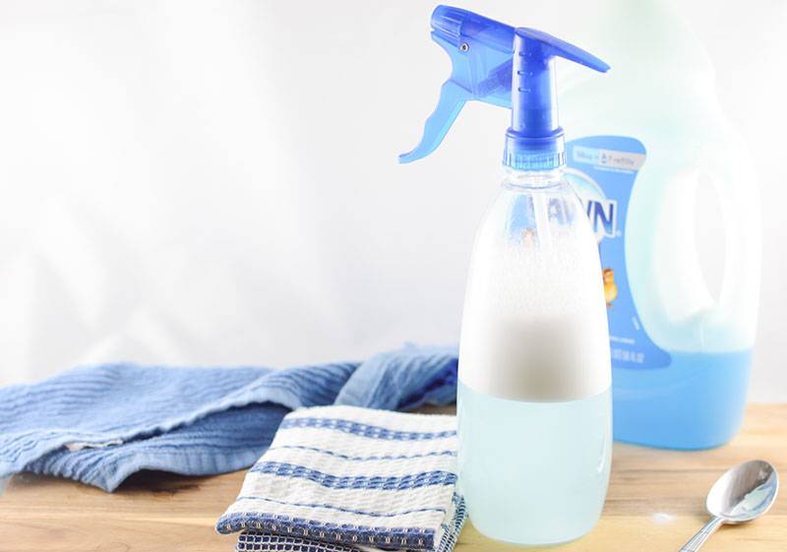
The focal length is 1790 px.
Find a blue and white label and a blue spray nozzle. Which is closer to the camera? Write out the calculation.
Blue and white label: at (607, 220), depth ≈ 97.2 cm
Blue spray nozzle: at (494, 85), depth ≈ 87.2 cm
Compare the depths: 87.2 < 97.2
Closer to the camera: blue spray nozzle
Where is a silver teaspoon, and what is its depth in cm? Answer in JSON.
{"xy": [738, 498], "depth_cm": 93.9}
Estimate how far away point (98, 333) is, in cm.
118.9
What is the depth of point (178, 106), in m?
1.119
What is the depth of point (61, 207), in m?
1.157
